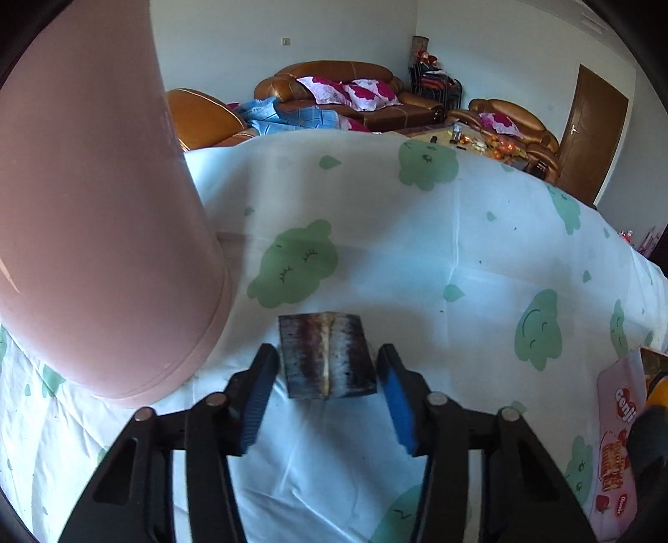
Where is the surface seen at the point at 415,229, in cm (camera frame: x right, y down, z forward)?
(5.5, -3.5, 14.9)

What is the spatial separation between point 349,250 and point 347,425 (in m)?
0.10

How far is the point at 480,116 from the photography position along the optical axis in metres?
2.21

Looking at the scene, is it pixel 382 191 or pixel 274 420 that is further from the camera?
pixel 382 191

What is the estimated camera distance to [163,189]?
8.0 cm

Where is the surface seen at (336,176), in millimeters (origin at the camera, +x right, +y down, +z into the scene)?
(7, -71, 156)

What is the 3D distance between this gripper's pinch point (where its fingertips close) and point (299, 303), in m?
0.03

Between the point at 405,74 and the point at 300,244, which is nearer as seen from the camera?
the point at 300,244

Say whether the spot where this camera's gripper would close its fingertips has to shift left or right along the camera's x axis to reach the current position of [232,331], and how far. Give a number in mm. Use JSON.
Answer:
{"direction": "left", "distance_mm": 52}

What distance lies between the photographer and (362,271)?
152 mm

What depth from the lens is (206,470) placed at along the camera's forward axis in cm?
4.4

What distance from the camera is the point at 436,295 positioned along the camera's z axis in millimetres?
147

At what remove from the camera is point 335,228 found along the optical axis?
0.15m

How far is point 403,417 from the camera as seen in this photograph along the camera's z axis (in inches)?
2.92

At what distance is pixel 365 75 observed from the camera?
6.990 feet

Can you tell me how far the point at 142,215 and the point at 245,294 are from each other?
0.08 meters

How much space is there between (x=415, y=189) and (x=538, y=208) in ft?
0.35

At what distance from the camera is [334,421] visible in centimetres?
10.4

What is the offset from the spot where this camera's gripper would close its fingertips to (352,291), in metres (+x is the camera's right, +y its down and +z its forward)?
(0.015, -0.031, 0.019)

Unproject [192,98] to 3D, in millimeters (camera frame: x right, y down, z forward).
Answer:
(-554, -774, 737)

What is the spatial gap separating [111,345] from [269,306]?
0.09 metres

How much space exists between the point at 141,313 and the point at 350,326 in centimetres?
9.2

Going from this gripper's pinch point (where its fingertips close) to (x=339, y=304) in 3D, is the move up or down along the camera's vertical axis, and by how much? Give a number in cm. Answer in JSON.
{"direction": "up", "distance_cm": 2.4}

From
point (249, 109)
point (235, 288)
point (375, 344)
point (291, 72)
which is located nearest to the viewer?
point (375, 344)

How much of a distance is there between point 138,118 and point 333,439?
0.15 metres

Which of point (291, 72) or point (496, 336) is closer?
point (496, 336)

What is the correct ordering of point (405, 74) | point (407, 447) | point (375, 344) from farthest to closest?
point (405, 74) > point (375, 344) > point (407, 447)
